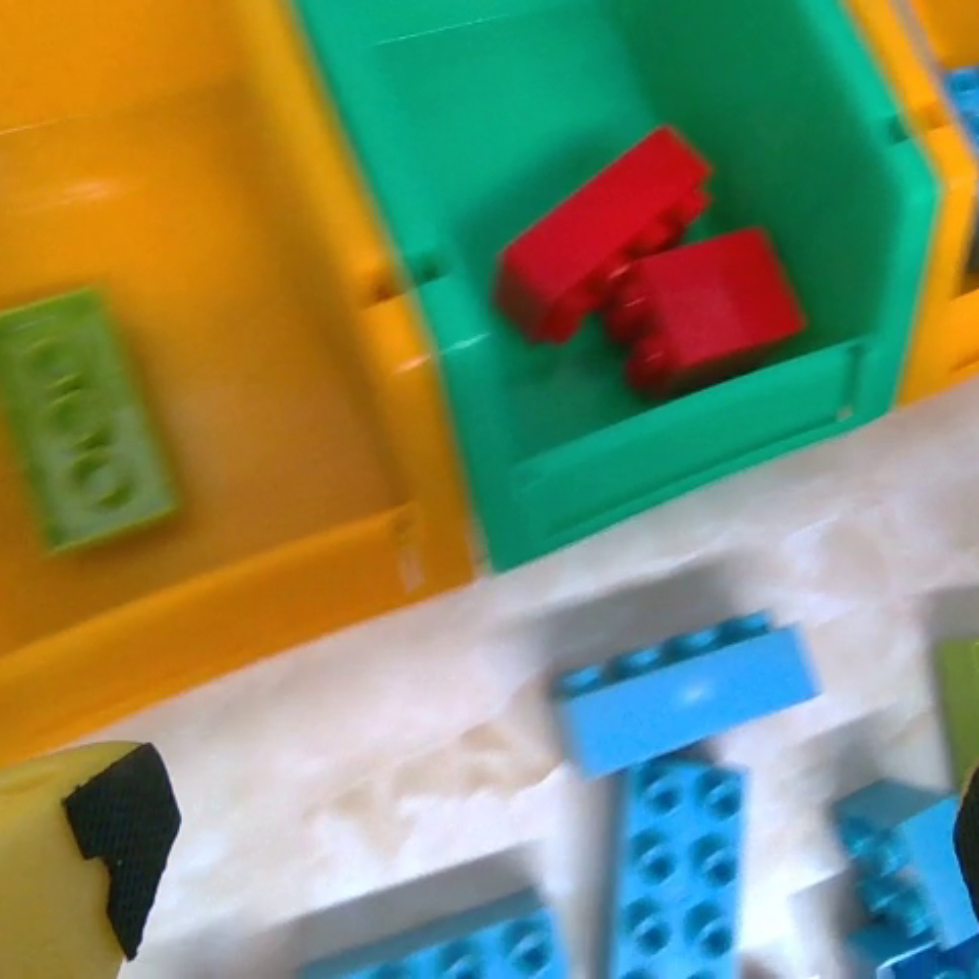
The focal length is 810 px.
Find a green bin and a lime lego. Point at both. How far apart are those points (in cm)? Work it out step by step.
Green bin: at (529, 480), depth ≈ 18.5 cm
Lime lego: at (76, 419), depth ≈ 20.5 cm
Offset in the image plane ≈ 11.9 cm
Depth offset = 20.5 − 18.5 = 2.0 cm
Distance = √(offset in the image plane² + depth offset²) = √(11.9² + 2.0²) = 12.1 cm
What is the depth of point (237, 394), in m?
0.221
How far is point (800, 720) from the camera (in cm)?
23.2
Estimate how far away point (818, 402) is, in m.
0.212
